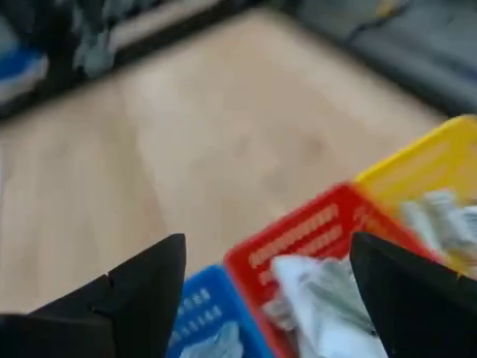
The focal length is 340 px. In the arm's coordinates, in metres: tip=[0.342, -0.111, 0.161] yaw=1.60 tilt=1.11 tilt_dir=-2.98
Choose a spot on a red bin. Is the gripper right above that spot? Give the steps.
Red bin: at (317, 248)
Going straight down, the gripper lands at: (304, 354)
Offset right in the image ≈ 0.019 m
Offset up in the image ≈ 0.084 m
Image right, in the arm's axes = (cos(yaw), sin(yaw)) = (cos(1.60), sin(1.60)) = (-0.029, 1.000)
Image up, in the arm's axes = (-sin(yaw), cos(yaw)) = (-1.000, -0.029)
Move = offset right × image right + offset up × image up = 0.019 × (-0.029, 1.000) + 0.084 × (-1.000, -0.029) = (-0.085, 0.017) m
New position = tip + move = (0.342, -0.111) + (-0.085, 0.017) = (0.257, -0.094) m
Length of the move = √((-0.085)² + 0.017²) = 0.087 m
Lined up (within 0.02 m)? 0.087 ≥ 0.02, so no
